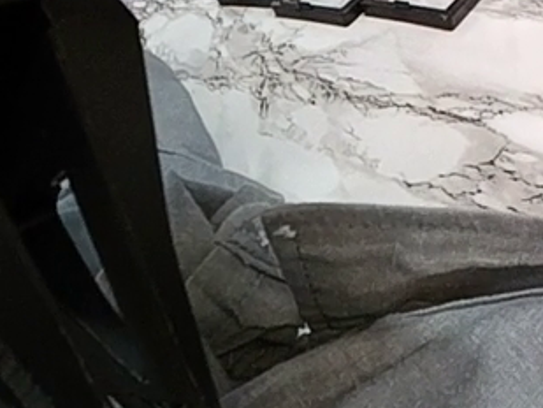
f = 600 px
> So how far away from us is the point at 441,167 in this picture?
27.4 cm.
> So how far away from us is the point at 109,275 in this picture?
9.5 cm.
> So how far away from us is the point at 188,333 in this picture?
9.6 cm.
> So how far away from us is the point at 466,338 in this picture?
11.5 cm.
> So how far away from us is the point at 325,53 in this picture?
37.1 cm.
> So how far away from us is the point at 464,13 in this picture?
34.5 cm.
